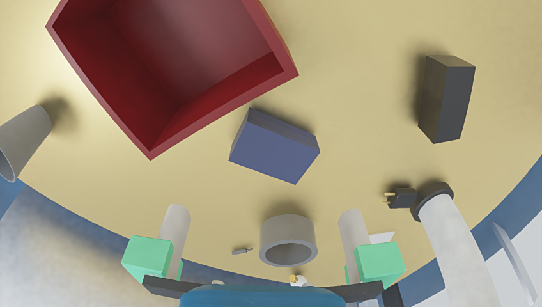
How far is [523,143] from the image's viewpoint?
0.914 ft

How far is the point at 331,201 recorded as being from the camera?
1.126 feet

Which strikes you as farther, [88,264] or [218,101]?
[88,264]

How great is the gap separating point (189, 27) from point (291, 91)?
0.409 ft

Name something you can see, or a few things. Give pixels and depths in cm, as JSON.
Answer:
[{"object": "cup", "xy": [22, 140], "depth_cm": 18.4}, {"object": "bulb", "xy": [297, 280], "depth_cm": 47.5}, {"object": "charger", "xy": [401, 197], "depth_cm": 31.5}, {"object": "plug", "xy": [241, 251], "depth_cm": 41.9}, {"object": "bin", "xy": [170, 61], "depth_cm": 21.3}, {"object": "block", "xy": [273, 147], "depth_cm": 24.3}]

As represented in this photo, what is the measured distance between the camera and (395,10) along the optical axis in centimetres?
18.2

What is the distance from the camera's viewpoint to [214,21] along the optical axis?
7.53 inches

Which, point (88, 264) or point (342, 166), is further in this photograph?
point (88, 264)

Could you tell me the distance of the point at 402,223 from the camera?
0.39m

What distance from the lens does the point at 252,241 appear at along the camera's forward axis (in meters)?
0.41

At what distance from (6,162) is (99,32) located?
271 millimetres

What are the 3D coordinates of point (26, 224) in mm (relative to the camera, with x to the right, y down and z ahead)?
(-675, 197, 365)

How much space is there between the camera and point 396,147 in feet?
0.93

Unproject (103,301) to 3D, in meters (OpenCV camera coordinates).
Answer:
(-0.405, 0.358, 0.381)

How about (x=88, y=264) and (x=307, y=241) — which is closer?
(x=307, y=241)

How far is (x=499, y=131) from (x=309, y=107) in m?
0.35

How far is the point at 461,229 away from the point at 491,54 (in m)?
0.25

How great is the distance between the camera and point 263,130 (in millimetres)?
230
